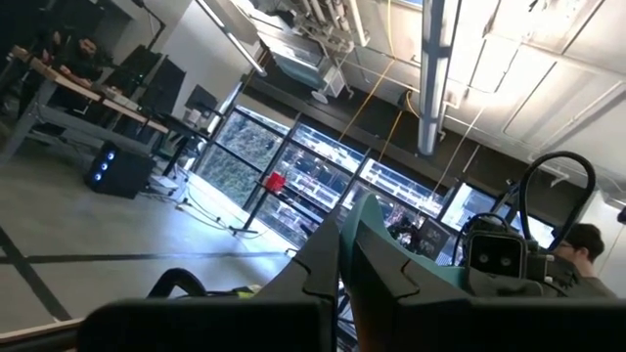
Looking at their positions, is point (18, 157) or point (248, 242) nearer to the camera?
point (18, 157)

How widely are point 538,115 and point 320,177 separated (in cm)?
275.3

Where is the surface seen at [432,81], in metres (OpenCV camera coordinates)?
(0.980, -0.811, 2.627)

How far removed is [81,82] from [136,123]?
0.715 metres

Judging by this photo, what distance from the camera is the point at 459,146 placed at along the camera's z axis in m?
4.262

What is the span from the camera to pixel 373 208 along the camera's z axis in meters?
0.116

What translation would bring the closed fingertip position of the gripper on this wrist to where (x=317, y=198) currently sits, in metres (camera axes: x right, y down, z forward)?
(0.024, 0.258, 4.553)

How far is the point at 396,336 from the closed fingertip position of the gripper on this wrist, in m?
0.053

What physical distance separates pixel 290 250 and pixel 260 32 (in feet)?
10.657

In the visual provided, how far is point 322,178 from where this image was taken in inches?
185.65

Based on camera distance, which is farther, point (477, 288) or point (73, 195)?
point (73, 195)

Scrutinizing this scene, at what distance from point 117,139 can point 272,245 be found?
240.3cm

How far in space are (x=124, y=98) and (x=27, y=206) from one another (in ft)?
4.565

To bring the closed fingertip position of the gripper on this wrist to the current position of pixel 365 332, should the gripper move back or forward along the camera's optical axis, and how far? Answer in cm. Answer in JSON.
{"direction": "back", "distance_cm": 3.2}

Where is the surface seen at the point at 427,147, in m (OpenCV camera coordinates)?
(1.407, -0.398, 3.946)

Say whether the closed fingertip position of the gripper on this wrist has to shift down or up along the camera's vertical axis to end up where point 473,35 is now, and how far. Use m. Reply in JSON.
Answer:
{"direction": "up", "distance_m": 1.235}

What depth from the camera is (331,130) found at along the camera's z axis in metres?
4.845

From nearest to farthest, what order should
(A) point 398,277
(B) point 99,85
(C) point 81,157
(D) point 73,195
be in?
1. (A) point 398,277
2. (D) point 73,195
3. (B) point 99,85
4. (C) point 81,157

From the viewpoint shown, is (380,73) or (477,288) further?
(380,73)

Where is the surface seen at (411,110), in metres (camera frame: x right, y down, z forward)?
(1.347, -0.968, 4.430)

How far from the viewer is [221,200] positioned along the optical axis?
16.465ft

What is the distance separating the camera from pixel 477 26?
100.51 inches

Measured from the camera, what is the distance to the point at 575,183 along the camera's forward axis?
3799 mm

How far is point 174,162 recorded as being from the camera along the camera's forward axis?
457.7 cm

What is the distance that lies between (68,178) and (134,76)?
1348 millimetres

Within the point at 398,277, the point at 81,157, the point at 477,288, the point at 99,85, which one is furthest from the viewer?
the point at 81,157

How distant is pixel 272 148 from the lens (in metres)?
5.050
